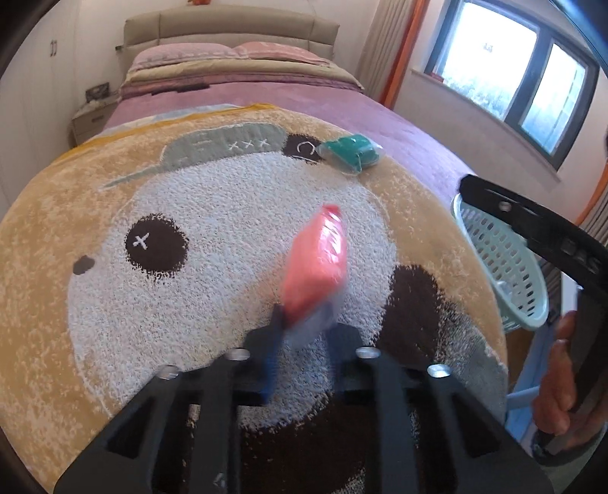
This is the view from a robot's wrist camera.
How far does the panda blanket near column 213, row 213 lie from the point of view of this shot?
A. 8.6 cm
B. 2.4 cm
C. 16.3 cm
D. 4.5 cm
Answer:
C. 16.3 cm
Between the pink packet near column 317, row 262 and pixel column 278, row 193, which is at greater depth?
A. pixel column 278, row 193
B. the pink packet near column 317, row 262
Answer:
A. pixel column 278, row 193
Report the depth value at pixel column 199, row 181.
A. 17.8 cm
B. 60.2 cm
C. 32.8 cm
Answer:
A. 17.8 cm
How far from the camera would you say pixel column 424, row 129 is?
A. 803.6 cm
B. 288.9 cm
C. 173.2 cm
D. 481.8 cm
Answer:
C. 173.2 cm
